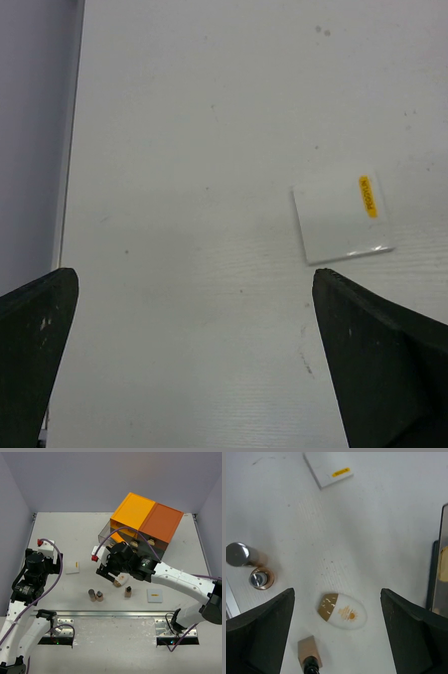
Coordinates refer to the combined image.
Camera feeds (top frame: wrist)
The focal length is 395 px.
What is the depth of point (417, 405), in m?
0.075
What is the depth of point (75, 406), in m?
0.390
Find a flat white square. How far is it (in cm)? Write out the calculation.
Position in the image: (342, 222)
Edges: (295, 221), (386, 203)
Size in pixels = √((386 − 295)² + (221 − 203)²) = 93 px
Actual size ≈ 8.0 cm
Depth = focal length × actual size ÷ size in pixels = 395 × 8.0 ÷ 93 = 34.0 cm
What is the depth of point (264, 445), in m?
0.333
